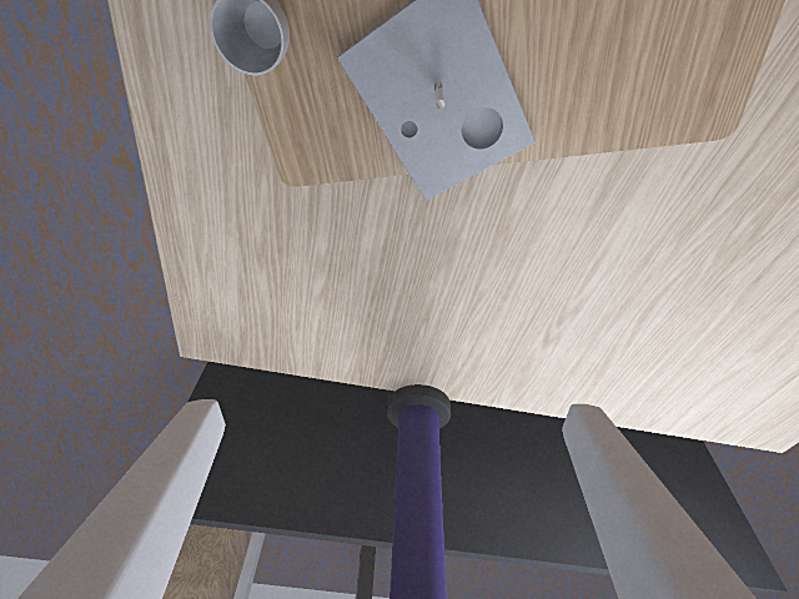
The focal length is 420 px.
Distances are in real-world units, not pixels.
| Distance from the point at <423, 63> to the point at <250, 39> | 13.1 cm |
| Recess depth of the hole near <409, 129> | 0.6 cm |
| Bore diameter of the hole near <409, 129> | 1.3 cm |
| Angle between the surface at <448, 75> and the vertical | 90° |
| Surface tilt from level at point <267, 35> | 0° |
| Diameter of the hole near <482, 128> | 3.3 cm |
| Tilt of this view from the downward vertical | 41° |
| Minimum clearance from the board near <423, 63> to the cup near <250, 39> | 3.5 cm |
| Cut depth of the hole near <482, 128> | 1.0 cm |
